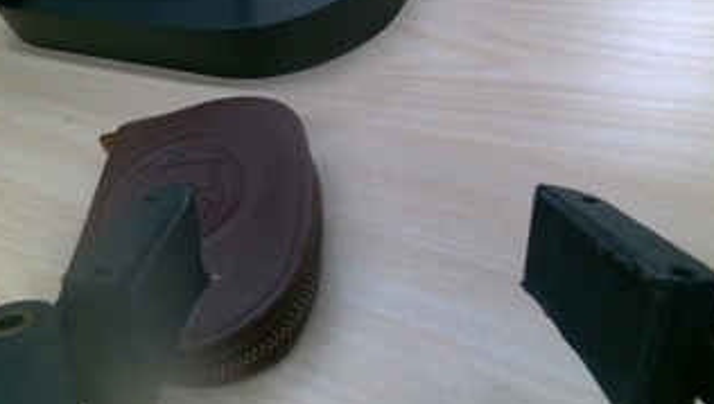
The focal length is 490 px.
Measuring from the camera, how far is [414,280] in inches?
6.53

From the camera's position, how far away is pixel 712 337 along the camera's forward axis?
7.2 centimetres

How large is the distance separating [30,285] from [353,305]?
130 mm

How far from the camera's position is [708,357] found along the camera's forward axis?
0.231ft

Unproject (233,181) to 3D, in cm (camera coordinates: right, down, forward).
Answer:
(-4.3, -0.7, 16.8)

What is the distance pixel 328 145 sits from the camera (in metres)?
0.208

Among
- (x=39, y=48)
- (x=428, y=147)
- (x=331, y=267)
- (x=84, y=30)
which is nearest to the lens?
(x=331, y=267)

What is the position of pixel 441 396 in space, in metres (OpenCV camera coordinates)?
(0.024, 0.055, 0.144)

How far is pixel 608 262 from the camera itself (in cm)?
7.8

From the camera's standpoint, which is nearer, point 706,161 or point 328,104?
point 706,161

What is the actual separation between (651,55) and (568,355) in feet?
0.459

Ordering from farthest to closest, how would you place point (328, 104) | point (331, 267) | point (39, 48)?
point (39, 48) > point (328, 104) > point (331, 267)

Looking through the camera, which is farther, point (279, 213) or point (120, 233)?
point (279, 213)

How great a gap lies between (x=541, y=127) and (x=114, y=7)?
0.910 feet

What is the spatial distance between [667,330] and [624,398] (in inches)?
0.55

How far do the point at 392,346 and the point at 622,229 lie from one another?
0.290 feet

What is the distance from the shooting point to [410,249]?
174 millimetres

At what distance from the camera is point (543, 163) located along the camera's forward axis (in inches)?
7.37

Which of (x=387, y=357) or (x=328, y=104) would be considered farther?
(x=328, y=104)

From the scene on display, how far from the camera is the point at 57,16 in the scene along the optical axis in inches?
10.23

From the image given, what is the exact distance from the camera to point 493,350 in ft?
0.490

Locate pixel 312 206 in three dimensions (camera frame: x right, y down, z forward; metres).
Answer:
(-0.015, 0.001, 0.162)

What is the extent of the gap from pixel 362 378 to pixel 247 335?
0.126ft
